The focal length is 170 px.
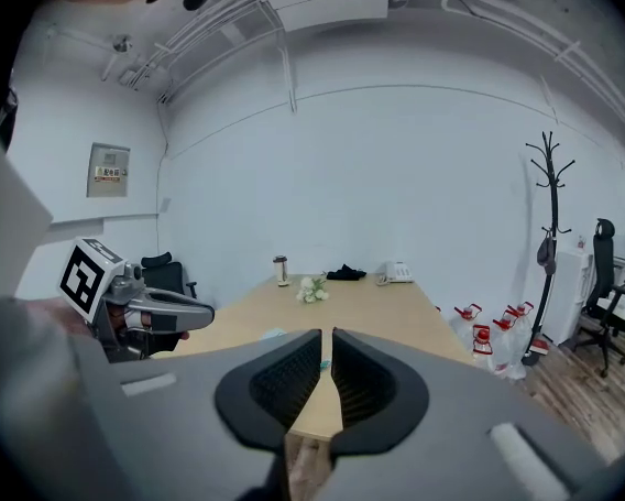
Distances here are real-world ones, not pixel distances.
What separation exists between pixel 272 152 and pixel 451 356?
60.10 inches

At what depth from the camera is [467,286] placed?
0.913m

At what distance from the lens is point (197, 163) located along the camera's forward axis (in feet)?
4.649

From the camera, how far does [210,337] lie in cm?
52.6

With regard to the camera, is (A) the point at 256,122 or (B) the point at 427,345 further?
(A) the point at 256,122

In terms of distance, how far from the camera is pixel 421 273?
100.5 centimetres

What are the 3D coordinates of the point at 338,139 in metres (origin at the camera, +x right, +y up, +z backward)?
(0.171, 0.788, -1.039)

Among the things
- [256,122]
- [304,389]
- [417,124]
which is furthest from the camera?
[256,122]

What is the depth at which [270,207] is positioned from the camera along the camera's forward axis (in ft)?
4.088

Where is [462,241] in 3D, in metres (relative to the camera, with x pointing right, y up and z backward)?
(1.038, 0.065, -0.893)

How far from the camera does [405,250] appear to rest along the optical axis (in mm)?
1019

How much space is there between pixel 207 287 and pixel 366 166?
1827mm

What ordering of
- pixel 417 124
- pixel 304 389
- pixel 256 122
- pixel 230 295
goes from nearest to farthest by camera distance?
pixel 304 389 → pixel 417 124 → pixel 256 122 → pixel 230 295

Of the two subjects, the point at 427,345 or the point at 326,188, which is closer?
the point at 427,345

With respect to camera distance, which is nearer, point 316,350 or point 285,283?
point 316,350

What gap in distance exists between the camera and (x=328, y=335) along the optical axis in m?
0.513

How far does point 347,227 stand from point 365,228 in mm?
127

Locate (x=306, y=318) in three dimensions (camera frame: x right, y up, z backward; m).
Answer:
(-0.027, -0.273, -0.636)

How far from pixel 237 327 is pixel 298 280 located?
0.576 metres

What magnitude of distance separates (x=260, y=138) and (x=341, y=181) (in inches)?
30.67

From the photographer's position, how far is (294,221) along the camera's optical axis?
120.8cm

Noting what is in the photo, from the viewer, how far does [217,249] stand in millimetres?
1455

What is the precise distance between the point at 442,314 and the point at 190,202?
2497 mm
